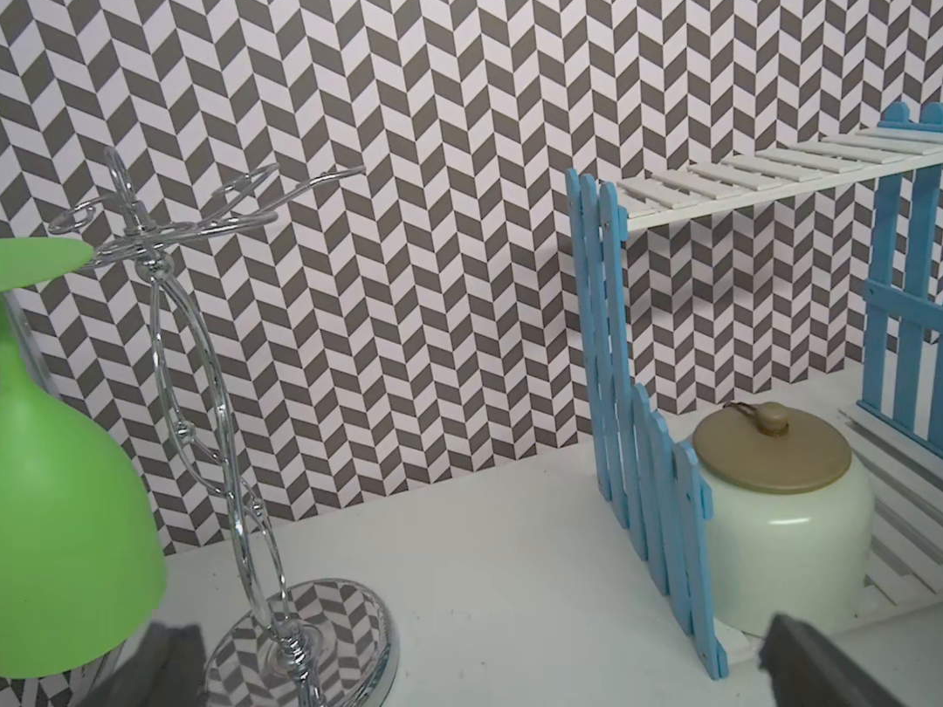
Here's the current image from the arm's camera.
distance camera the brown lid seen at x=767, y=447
15.6 inches.
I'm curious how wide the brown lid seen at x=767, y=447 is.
2.3 inches.
